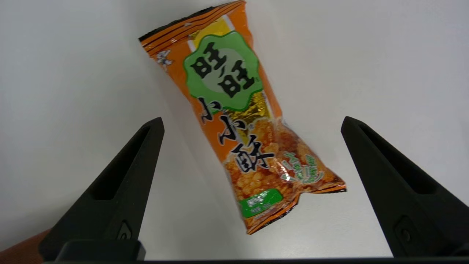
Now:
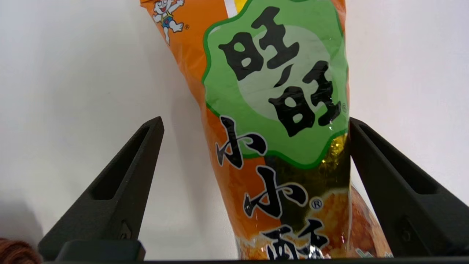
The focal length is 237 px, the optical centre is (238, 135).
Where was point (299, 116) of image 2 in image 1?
[233, 87]
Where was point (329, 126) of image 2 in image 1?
[248, 89]
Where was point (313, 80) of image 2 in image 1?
[236, 70]
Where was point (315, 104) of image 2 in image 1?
[239, 80]
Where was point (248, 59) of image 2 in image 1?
[204, 68]
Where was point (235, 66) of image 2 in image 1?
[199, 72]
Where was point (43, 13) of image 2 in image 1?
[97, 79]
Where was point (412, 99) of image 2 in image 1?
[311, 68]
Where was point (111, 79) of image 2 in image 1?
[138, 103]
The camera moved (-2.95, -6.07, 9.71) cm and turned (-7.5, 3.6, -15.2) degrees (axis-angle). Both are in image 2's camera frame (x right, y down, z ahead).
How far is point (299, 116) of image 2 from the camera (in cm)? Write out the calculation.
Same point in image 1: (233, 87)
Lens distortion: small
Corrected for the turn = (233, 87) rotated by (7.5, -3.6, 15.2) degrees = (235, 52)
Shift in x = 235 - 299 = -64 px
Pixels from centre = 235 - 238 = -3 px
Depth = (focal length × move right - pixels from centre × move ahead) / shift = (237 × (-2.95) - (-3) × 9.71) / (-64) = (-699.15 - (-29.13)) / (-64) = -670.02 / (-64) = 10.5 cm
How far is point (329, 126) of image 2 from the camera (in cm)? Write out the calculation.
Same point in image 1: (248, 89)
Lens distortion: small
Corrected for the turn = (248, 89) rotated by (7.5, -3.6, 15.2) degrees = (250, 59)
Shift in x = 250 - 329 = -79 px
Pixels from centre = 250 - 238 = 12 px
Depth = (focal length × move right - pixels from centre × move ahead) / shift = (237 × (-2.95) - 12 × 9.71) / (-79) = (-699.15 - 116.52) / (-79) = -815.67 / (-79) = 10.3 cm
